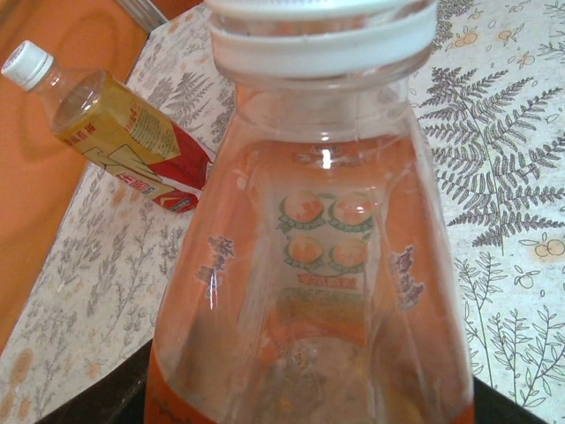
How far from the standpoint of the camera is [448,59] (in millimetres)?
274

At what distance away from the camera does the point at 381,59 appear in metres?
0.317

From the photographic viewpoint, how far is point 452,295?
19.9cm

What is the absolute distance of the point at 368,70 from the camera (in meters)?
0.320

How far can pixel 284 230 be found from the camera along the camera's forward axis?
283 millimetres

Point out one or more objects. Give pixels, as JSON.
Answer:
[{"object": "orange drink bottle", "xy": [309, 291]}]

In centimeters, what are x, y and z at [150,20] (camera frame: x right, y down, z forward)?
(-27.3, -39.2, 70.2)

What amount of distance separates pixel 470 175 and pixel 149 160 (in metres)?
0.245

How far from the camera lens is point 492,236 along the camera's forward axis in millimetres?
201

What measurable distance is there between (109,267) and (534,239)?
396 millimetres

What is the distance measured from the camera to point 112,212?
0.440 m

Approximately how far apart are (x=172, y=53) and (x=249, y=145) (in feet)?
1.096

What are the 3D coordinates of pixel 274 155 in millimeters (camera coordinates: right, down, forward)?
(-8, -53, 325)

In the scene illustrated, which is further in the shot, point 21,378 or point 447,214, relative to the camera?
point 21,378

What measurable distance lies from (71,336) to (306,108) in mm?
346

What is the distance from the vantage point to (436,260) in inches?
8.43

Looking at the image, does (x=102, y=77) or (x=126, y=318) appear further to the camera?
(x=126, y=318)
